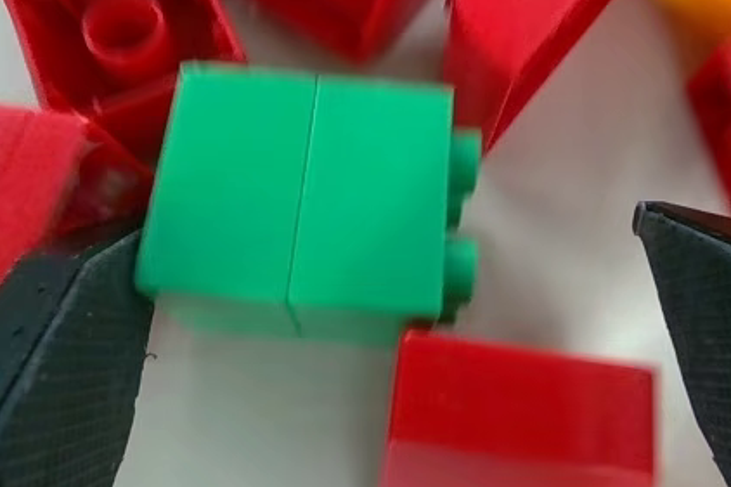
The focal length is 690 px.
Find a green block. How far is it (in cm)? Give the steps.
Location: (224, 205)
Endpoints: (210, 297), (240, 70)
Size in pixels = √((240 - 210)² + (297 - 70)²) = 229 px
Physical size ≈ 3.1 cm
Distance = focal length · physical size / size in pixels = 690 · 3.1 / 229 = 9.3 cm
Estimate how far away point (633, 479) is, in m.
0.08
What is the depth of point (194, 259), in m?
0.09
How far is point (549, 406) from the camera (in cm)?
8.0
